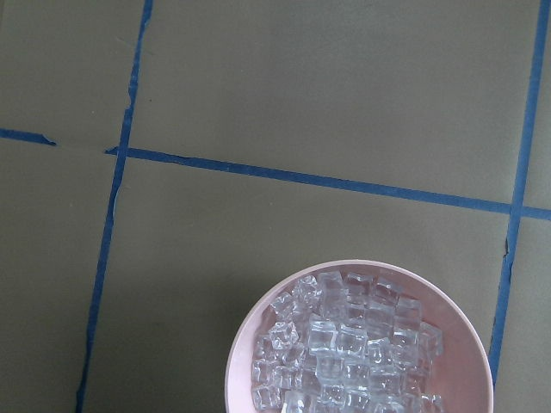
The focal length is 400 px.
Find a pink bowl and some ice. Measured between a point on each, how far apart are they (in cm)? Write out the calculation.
Pink bowl: pixel (461, 378), depth: about 32.6 cm
Ice: pixel (350, 339), depth: about 34.5 cm
Gap across the image: about 9.1 cm
Depth gap = 34.5 - 32.6 = 1.9 cm
Total distance = sqrt(gap across the image^2 + depth gap^2) = sqrt(9.1^2 + 1.9^2) = 9.3 cm
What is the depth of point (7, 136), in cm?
43.3
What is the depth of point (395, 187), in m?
0.398
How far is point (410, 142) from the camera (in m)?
0.398
